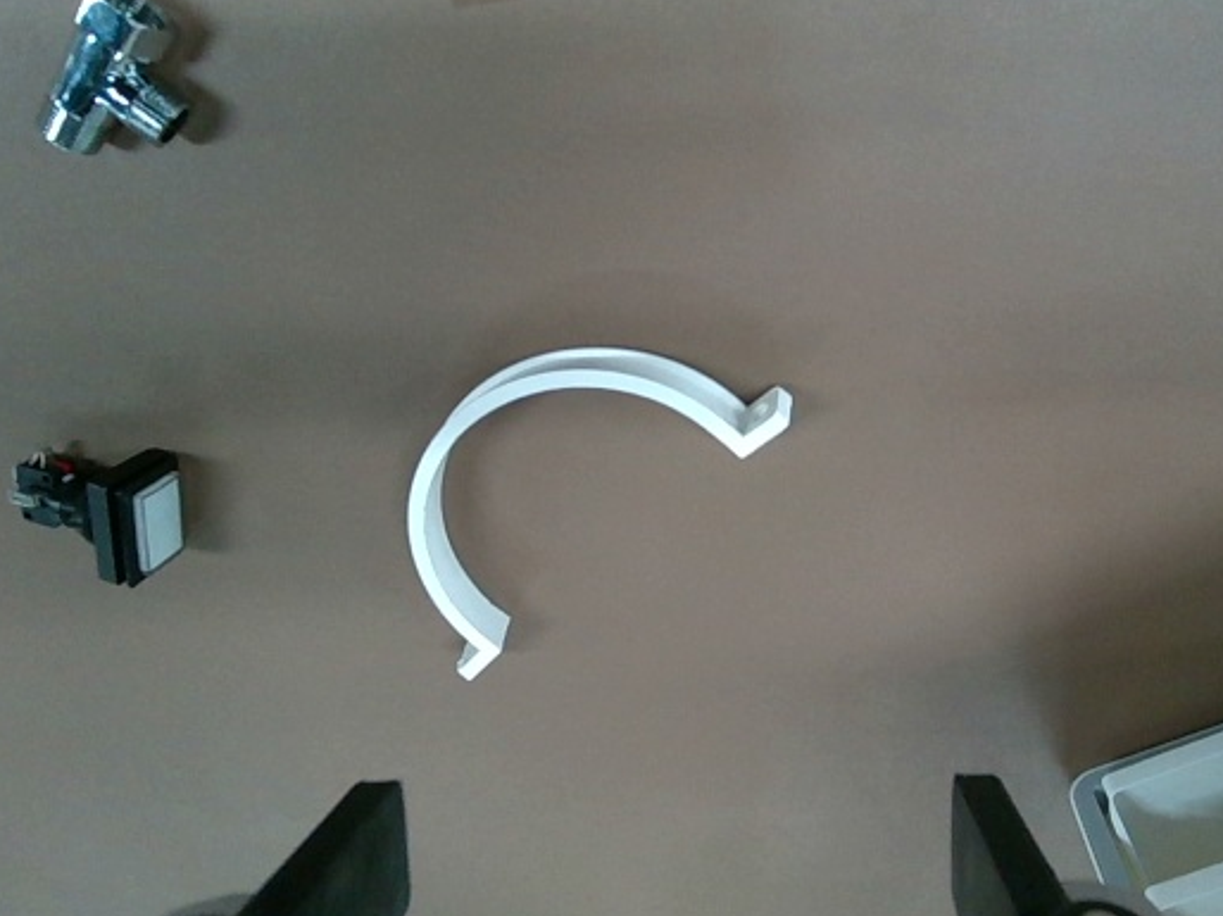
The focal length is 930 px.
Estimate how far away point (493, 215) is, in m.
0.342
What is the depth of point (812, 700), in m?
0.458
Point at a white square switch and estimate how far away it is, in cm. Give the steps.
Position in the image: (117, 519)
Edges: (32, 521), (182, 517)
Apparent span = √((182 − 32)² + (521 − 517)²) = 150 px
True span ≈ 5.9 cm
Distance = focal length × true span ÷ apparent span = 930 × 5.9 ÷ 150 = 36.6 cm
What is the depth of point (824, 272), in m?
0.353
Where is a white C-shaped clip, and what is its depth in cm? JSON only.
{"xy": [429, 498], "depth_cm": 38.6}
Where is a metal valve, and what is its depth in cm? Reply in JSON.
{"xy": [105, 70], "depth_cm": 30.2}
